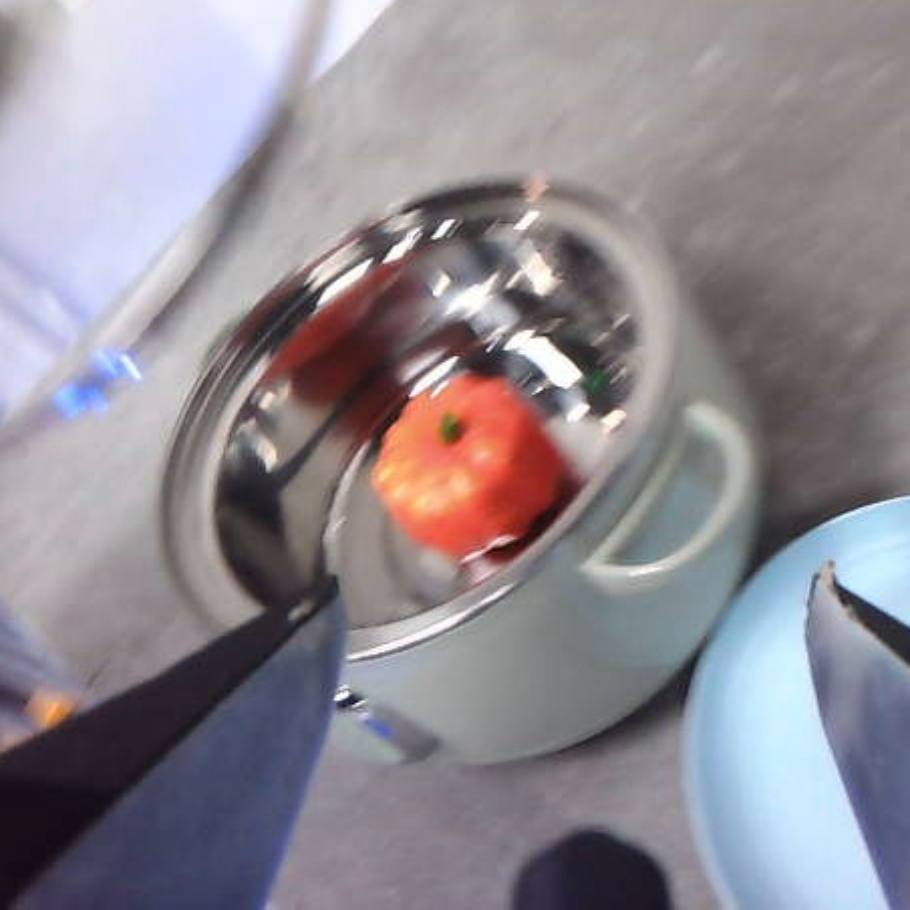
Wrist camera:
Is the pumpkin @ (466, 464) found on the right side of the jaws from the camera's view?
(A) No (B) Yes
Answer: (A)
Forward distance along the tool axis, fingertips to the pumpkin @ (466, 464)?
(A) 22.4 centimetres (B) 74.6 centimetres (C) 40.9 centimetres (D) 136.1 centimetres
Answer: (A)
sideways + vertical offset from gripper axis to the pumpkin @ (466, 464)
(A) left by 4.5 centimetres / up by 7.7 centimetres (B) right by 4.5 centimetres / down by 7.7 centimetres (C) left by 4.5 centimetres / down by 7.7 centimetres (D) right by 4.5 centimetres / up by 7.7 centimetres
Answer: (C)
